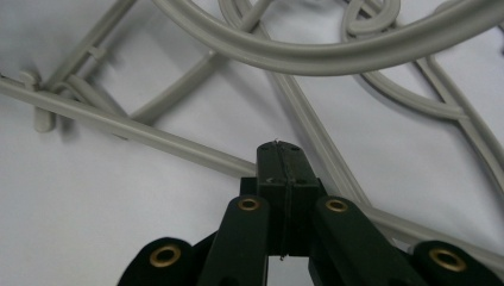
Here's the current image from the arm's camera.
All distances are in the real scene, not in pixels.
Measured point to point, the point at <333, 214> and the point at <107, 57> are 0.196 meters apart.
The photo places the point at <333, 214> at a depth of 0.066 meters.
The estimated distance from the point at <396, 98> to the point at <145, 164> is 0.160 meters.
The camera's distance to the point at <107, 57> comes out to 0.190 meters.
Checking the point at <145, 164> against the point at <290, 206>, the one with less depth is the point at <290, 206>.
The camera's distance to the point at <396, 98> comes out to 0.165 meters.
Going straight from the point at <133, 218> to the point at <290, 206> covers 0.096 meters.
